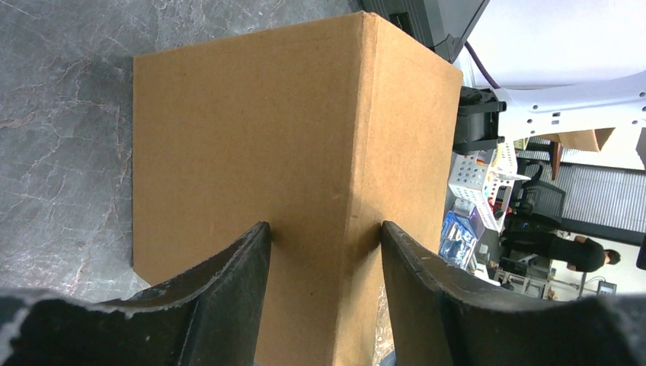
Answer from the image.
Estimate how far the box @ 252,130 sits to the left or right of the gripper tips. A rough figure will do.
Answer:
32 millimeters to the left
what's the forward distance to the box @ 252,130 from the fingertips along the gripper's axis
A rough figure will do.
Answer:
about 32 millimeters
